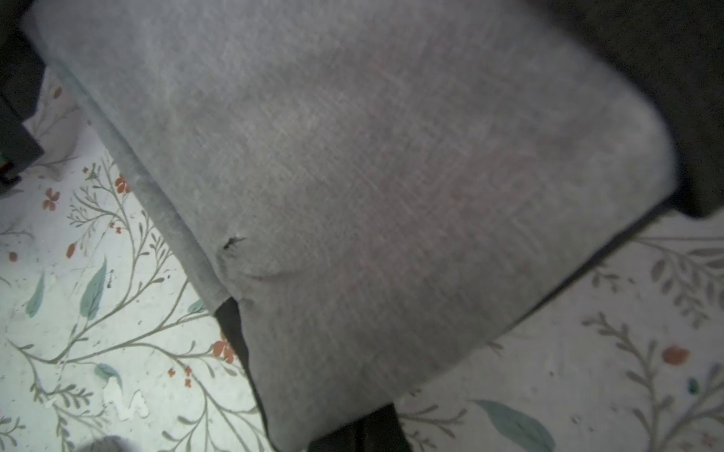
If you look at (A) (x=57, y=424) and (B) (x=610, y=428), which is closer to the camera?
(B) (x=610, y=428)

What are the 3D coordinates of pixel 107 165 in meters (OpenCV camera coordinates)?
(-0.142, -0.030, 0.142)

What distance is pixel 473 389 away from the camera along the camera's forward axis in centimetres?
9.0

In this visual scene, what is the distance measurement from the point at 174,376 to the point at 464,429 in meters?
0.128

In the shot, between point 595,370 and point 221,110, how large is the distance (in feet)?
0.492

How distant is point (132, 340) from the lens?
0.418 ft

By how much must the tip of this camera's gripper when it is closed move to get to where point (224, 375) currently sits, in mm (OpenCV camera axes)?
(-61, 13, 18)

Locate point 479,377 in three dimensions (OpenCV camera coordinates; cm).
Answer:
(4.3, 5.1, 9.0)

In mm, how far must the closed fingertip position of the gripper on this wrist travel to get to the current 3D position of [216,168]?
91

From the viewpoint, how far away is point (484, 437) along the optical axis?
0.088 m

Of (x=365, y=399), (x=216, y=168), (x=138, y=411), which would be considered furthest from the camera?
(x=138, y=411)

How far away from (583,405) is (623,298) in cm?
3.5

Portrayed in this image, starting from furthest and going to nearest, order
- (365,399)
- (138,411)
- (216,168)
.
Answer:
1. (138,411)
2. (216,168)
3. (365,399)

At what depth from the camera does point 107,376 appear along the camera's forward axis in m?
0.129

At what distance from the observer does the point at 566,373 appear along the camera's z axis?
8.4 centimetres

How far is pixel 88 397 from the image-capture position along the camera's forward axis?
0.131 meters

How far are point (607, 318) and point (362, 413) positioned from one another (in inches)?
3.30

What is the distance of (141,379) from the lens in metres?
0.124

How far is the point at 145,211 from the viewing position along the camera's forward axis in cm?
13.2

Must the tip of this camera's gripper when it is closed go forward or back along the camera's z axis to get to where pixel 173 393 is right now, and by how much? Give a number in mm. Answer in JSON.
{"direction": "forward", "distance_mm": 24}

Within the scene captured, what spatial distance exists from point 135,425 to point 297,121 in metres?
0.156

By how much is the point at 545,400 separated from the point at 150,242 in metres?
0.182

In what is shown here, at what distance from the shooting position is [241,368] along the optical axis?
0.367ft

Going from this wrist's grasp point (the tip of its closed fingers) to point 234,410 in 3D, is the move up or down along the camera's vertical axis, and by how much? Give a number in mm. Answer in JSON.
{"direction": "down", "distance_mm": 26}

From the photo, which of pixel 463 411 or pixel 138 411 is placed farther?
pixel 138 411

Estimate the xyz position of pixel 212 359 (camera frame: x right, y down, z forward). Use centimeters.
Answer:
(-6.7, 5.8, 11.6)

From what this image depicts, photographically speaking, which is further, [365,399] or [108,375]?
[108,375]
